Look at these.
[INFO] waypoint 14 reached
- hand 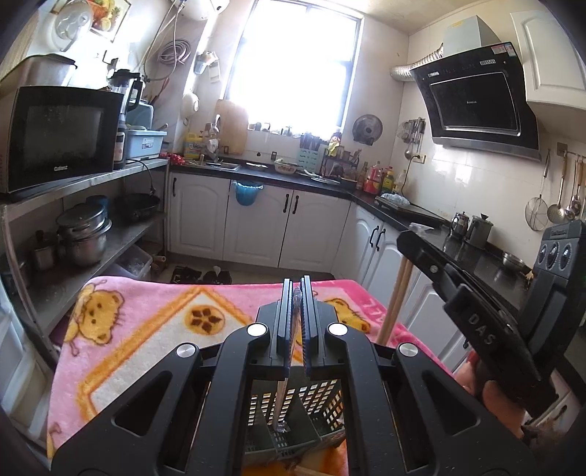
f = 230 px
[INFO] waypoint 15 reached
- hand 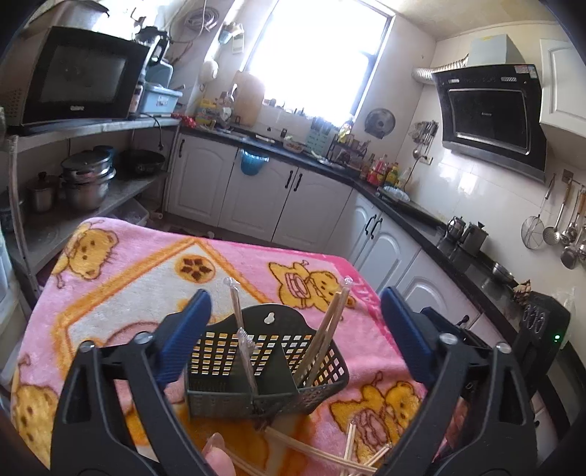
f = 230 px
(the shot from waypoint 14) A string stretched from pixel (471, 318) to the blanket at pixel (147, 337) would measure 48 centimeters.
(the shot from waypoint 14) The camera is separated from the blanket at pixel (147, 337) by 34 centimeters.
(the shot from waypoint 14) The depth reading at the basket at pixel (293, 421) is 21 centimeters.
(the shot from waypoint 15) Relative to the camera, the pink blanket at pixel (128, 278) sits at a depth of 34 centimeters.
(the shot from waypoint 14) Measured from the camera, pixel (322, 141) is 192 centimeters away.
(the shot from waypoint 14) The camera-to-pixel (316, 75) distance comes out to 178 centimeters.
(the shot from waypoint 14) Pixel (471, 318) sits 8 centimeters from the camera.
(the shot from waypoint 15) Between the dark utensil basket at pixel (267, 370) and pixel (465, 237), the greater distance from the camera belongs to pixel (465, 237).
